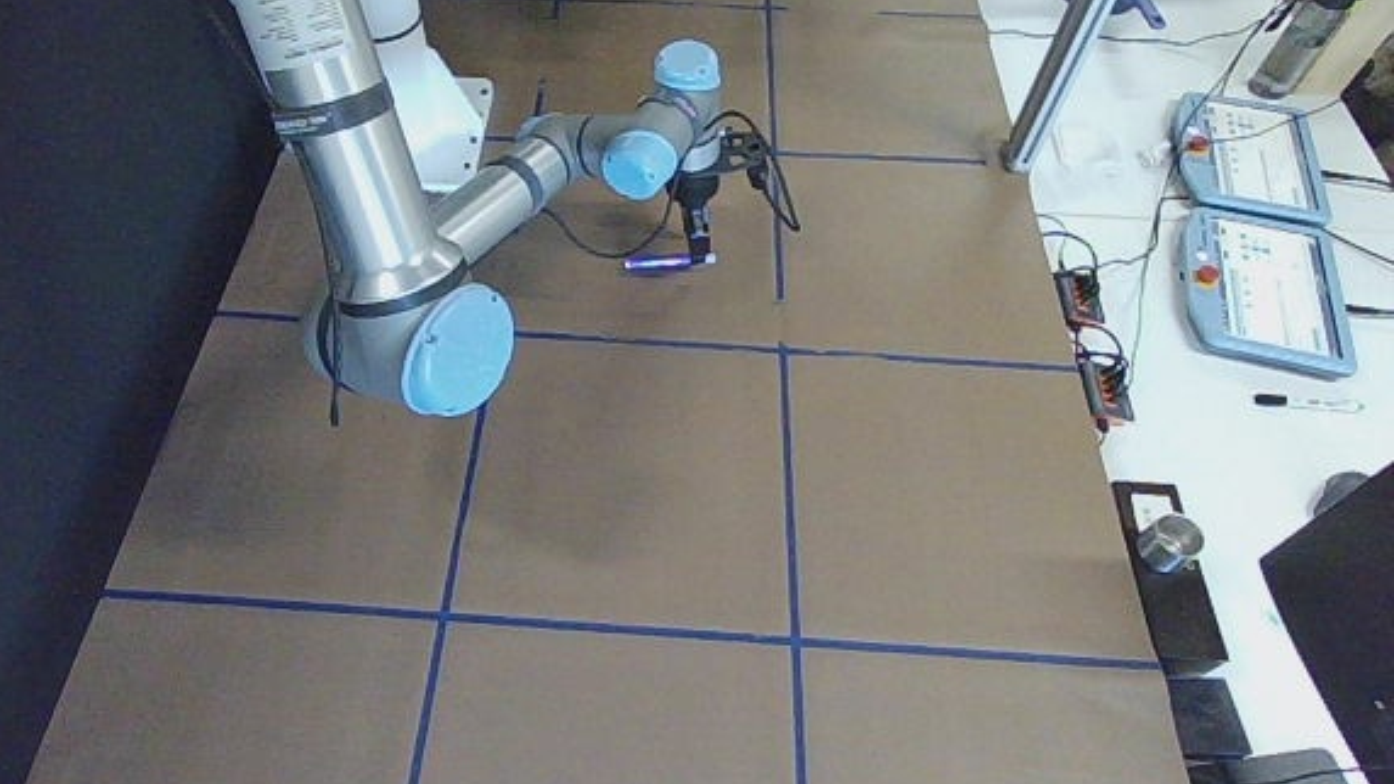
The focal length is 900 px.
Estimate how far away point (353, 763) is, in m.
0.93
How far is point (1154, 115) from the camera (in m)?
1.69
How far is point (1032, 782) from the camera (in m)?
0.92
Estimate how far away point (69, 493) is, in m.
1.12
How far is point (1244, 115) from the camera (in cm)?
165.9
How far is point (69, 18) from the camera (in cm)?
101.3
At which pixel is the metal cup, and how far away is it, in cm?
(1171, 541), 109.1 cm
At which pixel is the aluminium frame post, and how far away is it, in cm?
(1083, 37), 123.4 cm
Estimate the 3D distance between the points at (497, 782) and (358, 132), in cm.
65.7
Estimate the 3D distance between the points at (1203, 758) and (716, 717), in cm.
57.3
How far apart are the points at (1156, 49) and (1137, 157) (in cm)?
35.1
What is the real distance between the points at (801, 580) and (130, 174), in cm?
100.1
